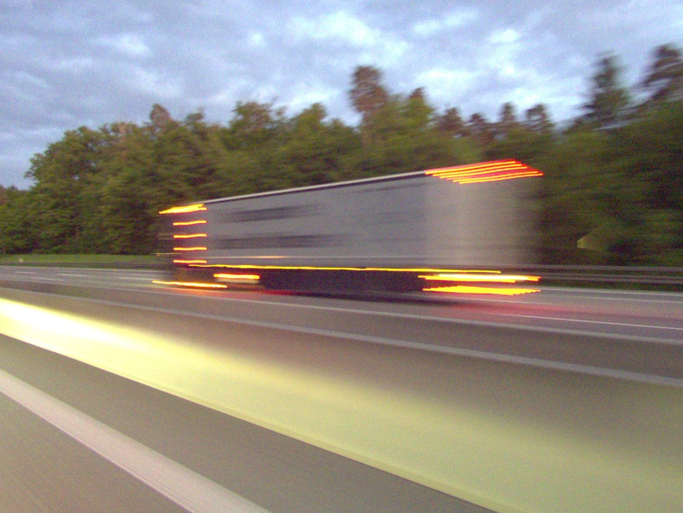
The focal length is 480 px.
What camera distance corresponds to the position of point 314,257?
1709cm

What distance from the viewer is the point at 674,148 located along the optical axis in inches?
1373

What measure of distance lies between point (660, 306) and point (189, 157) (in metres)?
58.9

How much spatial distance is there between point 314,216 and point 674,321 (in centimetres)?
1087

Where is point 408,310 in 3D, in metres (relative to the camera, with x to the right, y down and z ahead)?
(1.89, 1.49, 13.55)

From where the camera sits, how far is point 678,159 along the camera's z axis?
116 ft

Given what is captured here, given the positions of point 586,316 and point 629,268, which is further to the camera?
point 629,268

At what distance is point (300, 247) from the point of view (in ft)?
57.4

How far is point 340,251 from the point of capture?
16.3 metres

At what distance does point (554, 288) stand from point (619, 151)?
30.1 meters

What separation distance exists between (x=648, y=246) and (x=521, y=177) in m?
26.1

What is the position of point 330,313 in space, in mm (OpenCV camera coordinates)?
(-304, 1488, 12850)

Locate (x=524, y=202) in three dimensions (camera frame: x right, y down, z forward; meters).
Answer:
(4.75, -1.36, 12.40)

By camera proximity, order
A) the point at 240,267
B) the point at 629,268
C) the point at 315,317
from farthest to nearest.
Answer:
the point at 629,268
the point at 240,267
the point at 315,317

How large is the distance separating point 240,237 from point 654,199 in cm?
3340

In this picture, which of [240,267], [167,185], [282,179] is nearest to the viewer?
[240,267]

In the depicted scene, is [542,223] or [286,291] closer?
[542,223]

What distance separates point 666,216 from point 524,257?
26584 millimetres

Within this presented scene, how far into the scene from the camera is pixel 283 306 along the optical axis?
48.9 feet

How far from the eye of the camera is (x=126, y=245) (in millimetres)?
77922

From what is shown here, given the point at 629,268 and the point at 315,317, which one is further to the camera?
the point at 629,268

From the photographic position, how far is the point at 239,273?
2017 centimetres

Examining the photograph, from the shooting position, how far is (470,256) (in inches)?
525
